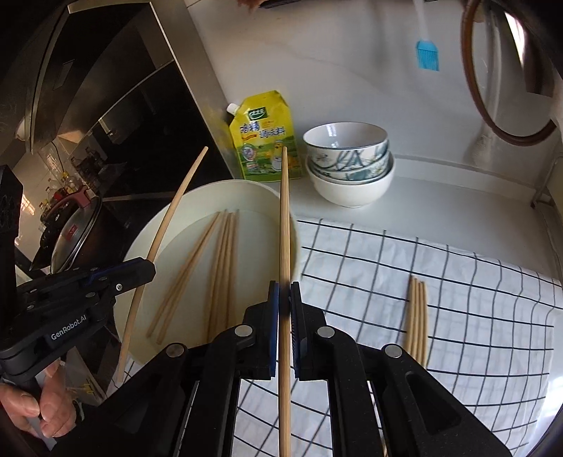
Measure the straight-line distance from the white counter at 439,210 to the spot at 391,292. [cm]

17.7

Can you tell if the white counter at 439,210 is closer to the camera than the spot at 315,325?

No.

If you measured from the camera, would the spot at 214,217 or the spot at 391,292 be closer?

spot at 391,292

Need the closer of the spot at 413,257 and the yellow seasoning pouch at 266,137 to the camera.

spot at 413,257

